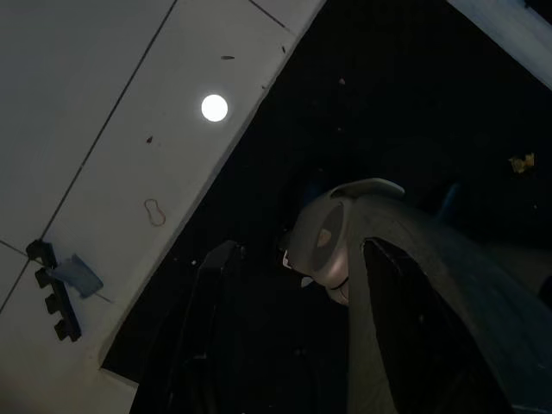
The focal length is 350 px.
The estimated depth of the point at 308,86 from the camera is 58 centimetres.
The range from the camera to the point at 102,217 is 62 centimetres.
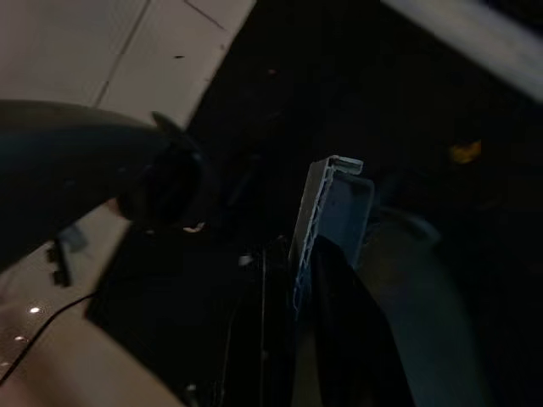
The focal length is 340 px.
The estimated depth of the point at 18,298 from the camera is 85 centimetres.
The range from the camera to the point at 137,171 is 30 centimetres.
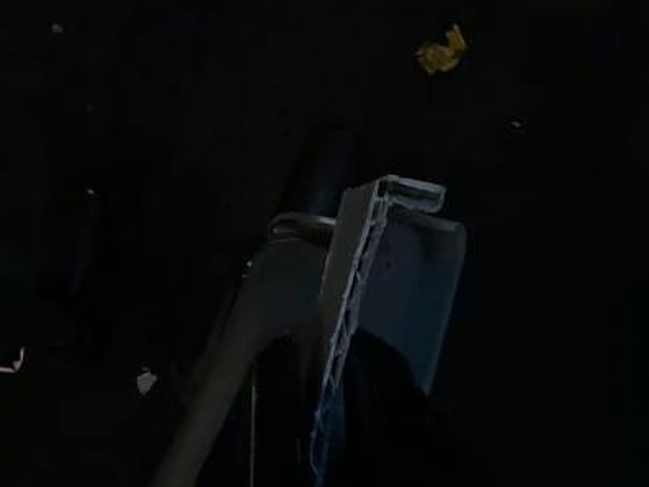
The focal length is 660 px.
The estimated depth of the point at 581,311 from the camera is 64 centimetres.
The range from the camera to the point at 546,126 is 62 centimetres.
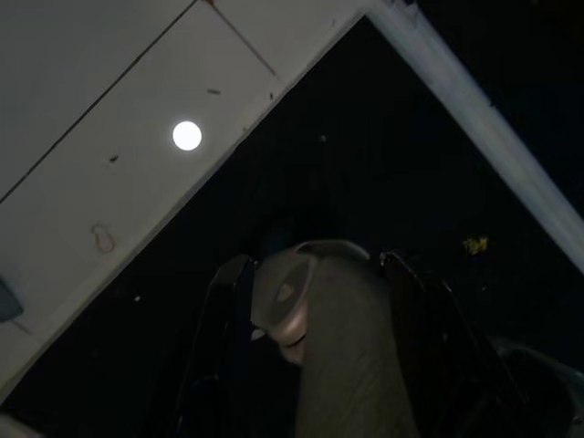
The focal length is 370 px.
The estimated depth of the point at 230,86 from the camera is 59 centimetres.
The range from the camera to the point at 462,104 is 64 centimetres.
